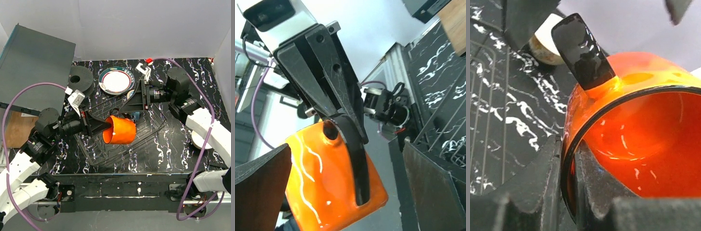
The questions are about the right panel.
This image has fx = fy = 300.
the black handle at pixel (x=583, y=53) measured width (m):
0.015
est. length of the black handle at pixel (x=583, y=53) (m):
0.031
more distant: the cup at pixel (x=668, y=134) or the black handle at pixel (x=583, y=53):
cup
